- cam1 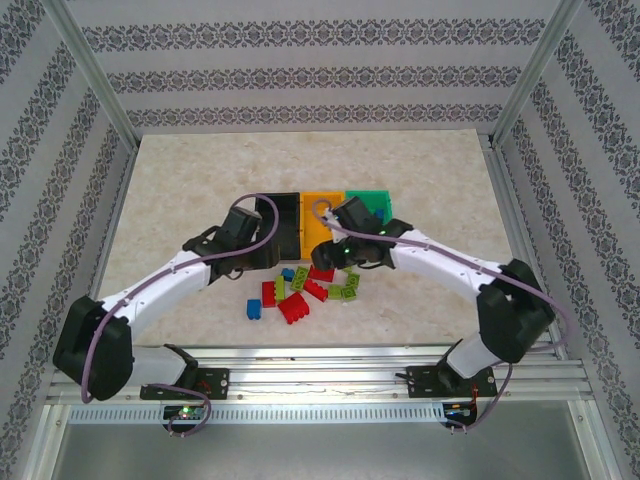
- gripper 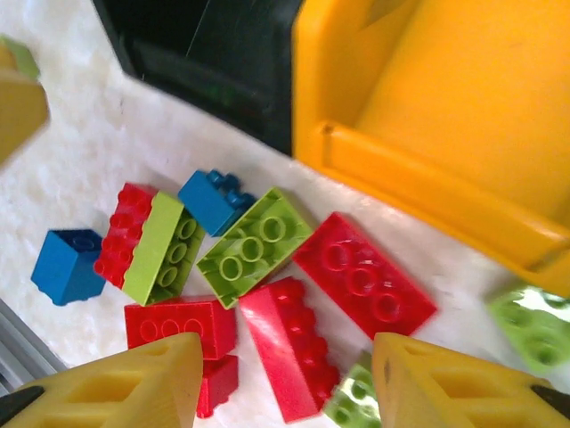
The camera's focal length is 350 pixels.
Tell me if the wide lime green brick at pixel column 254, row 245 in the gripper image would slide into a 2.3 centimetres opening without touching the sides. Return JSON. {"estimate": false}
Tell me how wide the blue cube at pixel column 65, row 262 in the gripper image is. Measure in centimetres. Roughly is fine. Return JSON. {"estimate_cm": 4}
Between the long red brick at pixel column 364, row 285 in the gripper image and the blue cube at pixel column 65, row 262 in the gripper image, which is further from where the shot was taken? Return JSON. {"estimate": "blue cube"}
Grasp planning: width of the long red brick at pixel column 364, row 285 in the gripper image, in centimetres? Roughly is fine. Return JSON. {"estimate_cm": 3}
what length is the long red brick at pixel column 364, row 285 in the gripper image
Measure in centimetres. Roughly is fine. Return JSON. {"estimate_cm": 6}
